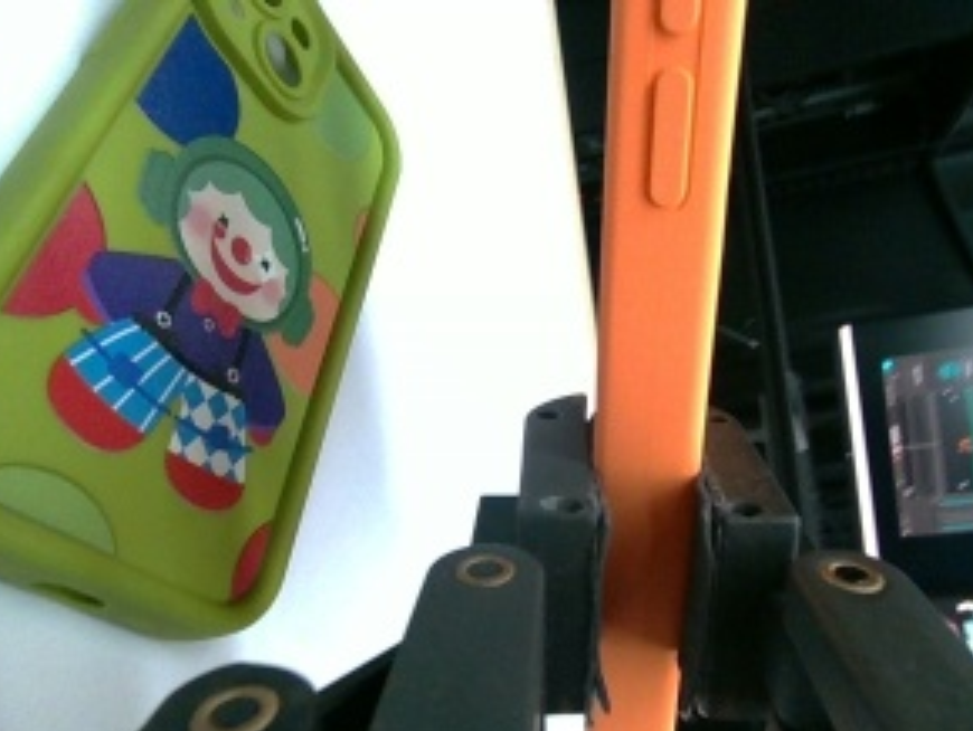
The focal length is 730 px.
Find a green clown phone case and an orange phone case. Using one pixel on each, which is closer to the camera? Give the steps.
Green clown phone case: pixel (92, 387), depth: about 11.6 cm
Orange phone case: pixel (676, 65), depth: about 7.1 cm
Depths: 7.1 < 11.6
Closer to the camera: orange phone case
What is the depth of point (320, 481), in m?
0.18
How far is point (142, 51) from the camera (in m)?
0.13
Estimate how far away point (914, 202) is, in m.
1.23
